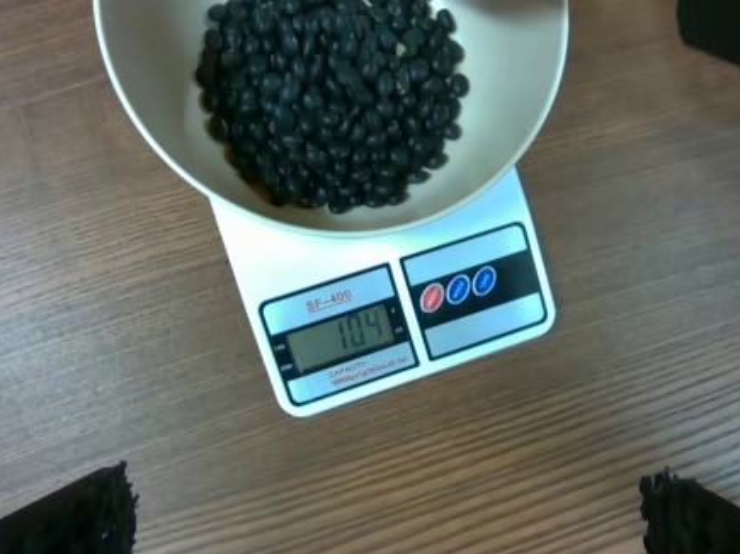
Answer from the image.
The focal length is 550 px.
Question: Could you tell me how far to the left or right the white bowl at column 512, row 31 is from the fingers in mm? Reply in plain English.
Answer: To line the gripper up with the white bowl, it needs to move 47 mm right.

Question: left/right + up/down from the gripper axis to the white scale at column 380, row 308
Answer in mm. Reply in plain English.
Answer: To line the gripper up with the white scale at column 380, row 308 in its own frame, it should move 12 mm left and 51 mm down.

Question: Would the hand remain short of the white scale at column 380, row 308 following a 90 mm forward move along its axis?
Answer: yep

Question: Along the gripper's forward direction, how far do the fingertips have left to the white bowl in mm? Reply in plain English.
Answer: Ignoring sideways offset, the white bowl is ahead of the fingertips along the gripper's axis by 192 mm.

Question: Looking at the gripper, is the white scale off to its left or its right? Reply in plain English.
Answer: For alignment with the white scale, the direction of travel is left.

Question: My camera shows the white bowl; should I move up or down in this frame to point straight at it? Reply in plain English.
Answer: For the jaws to point directly at the white bowl, the camera frame direction is up.

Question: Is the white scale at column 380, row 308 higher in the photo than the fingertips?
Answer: Yep.

